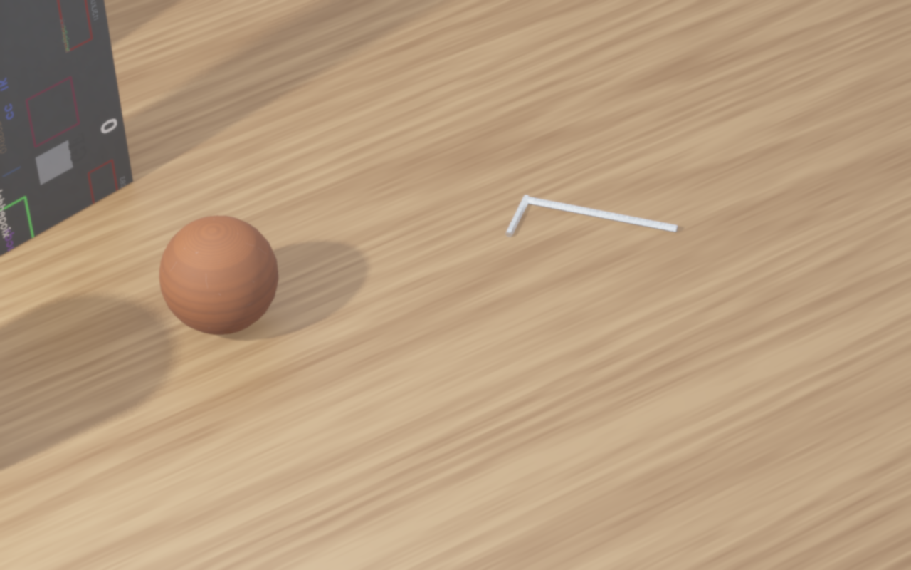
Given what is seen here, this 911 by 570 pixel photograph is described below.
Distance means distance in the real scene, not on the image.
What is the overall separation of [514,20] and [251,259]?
27.9 centimetres

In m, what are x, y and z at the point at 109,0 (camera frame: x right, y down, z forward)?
(-0.194, -0.159, 1.437)

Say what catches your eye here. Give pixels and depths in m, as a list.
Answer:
- hex key (584, 212): 1.285 m

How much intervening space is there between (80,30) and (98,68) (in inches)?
1.08

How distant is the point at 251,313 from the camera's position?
3.960 ft

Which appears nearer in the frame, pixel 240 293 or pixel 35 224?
pixel 240 293

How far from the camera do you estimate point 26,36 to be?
3.997 feet

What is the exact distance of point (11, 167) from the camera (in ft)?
4.12

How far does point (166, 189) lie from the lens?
1.31 meters

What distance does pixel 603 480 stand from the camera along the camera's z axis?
115.2cm

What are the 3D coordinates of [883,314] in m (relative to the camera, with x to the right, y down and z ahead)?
(0.204, 0.014, 1.225)

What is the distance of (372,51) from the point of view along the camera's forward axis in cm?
139.3

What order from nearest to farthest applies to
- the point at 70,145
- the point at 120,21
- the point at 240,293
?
the point at 240,293
the point at 70,145
the point at 120,21

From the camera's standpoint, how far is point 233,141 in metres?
1.34

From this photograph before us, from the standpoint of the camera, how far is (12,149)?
124.9 cm

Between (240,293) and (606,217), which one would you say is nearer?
(240,293)

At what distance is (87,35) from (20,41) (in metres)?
0.04
